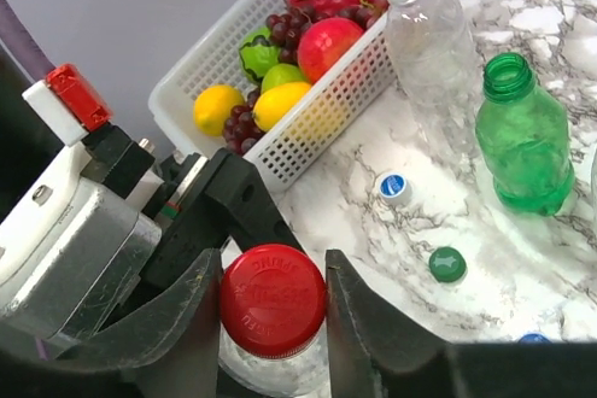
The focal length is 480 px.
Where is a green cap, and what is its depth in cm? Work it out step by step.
Location: (445, 263)
Endpoints: (433, 252), (459, 277)
Size in pixels = sqrt((459 - 433)^2 + (277 - 252)^2) = 36 px
True size ≈ 3.0 cm
Distance from the camera = focal length * true size / size in pixels = 480 * 3.0 / 36 = 40.0 cm
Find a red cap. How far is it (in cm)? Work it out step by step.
Location: (274, 290)
Endpoints: (273, 244), (273, 357)
Size in pixels = 357 - 244 = 113 px
True size ≈ 3.1 cm
Distance from the camera = focal length * true size / size in pixels = 480 * 3.1 / 113 = 13.2 cm
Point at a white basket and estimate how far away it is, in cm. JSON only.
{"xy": [362, 72], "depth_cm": 51.3}
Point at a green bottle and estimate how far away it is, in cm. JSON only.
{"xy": [524, 139], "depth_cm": 32.2}
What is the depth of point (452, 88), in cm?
37.8
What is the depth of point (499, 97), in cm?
30.7
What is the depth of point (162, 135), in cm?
75.4
